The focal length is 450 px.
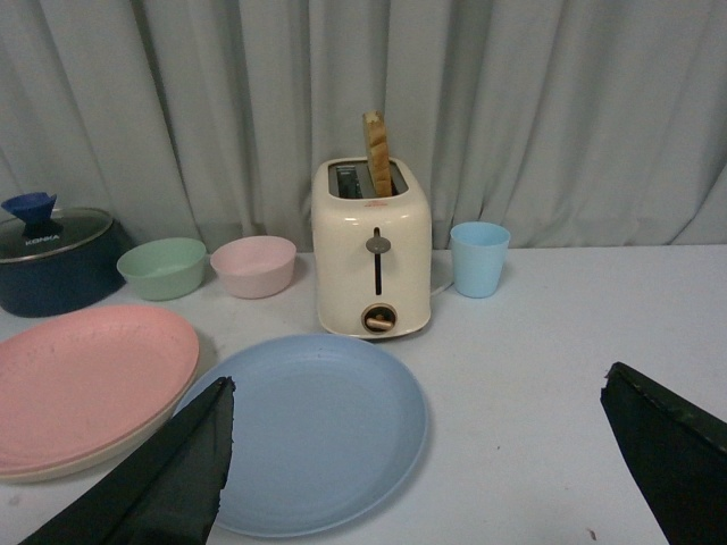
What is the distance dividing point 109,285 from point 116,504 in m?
0.651

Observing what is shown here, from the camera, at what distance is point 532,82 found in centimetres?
56.2

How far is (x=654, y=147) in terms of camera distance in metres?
0.622

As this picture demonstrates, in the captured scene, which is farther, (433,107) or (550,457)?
(433,107)

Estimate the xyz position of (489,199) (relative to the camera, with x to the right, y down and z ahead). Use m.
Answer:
(0.182, -0.115, 0.660)

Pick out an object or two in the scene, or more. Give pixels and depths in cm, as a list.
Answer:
- blue plate [311,426]: 41.9 cm

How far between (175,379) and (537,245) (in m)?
0.558

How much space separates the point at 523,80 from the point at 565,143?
0.114 metres

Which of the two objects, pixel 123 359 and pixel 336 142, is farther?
pixel 336 142

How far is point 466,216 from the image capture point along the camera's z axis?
67.5cm

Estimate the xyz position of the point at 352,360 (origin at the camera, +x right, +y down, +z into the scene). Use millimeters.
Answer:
(-13, 89, 486)

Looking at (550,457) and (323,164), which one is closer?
(550,457)

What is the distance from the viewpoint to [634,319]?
0.558 meters

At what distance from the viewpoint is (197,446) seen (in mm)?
80

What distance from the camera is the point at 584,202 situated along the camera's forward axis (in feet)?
2.200

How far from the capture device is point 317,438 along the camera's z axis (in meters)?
0.406

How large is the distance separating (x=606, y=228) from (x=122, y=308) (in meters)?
0.698

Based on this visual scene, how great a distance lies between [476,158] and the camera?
619 millimetres
